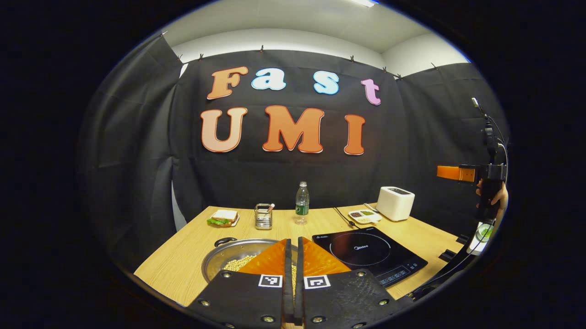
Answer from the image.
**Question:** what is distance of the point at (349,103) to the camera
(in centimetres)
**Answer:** approx. 86.1 cm

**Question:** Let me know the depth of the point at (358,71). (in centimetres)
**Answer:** approx. 82.3 cm

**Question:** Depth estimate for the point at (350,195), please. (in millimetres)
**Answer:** approx. 959 mm

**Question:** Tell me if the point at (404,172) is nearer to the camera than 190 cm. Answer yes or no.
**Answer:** yes

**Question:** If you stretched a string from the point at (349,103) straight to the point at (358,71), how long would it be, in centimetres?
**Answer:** approx. 37.3 cm

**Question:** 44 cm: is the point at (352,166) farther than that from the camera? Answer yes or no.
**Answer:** yes

